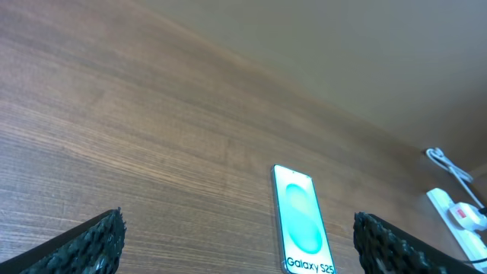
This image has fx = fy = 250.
1. Should the arm shift up or down, in the image from its camera, to be aimed at the phone @ 305,246?
down
2. How far should the hand move laterally to line up with the phone @ 305,246 (m)?
right by 0.071
3. What is the forward (approach-axis) distance from the jaw tips to the phone @ 305,246 (m)?
0.128
